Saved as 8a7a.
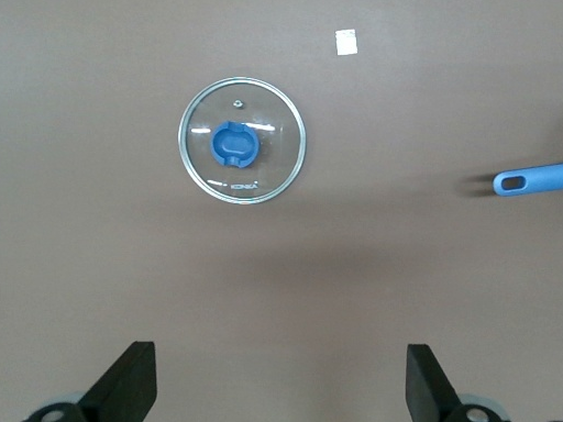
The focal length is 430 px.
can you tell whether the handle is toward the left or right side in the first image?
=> right
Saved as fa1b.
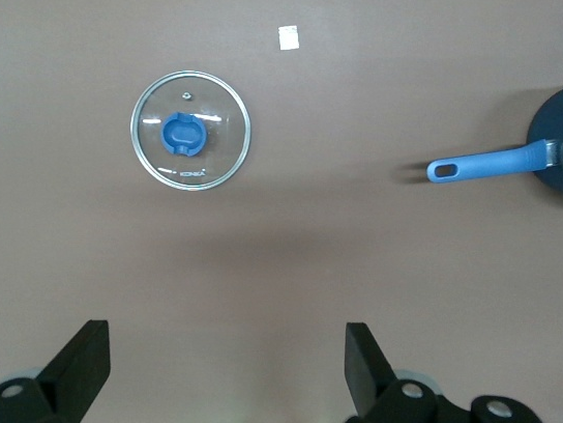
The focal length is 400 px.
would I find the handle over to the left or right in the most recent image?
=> right
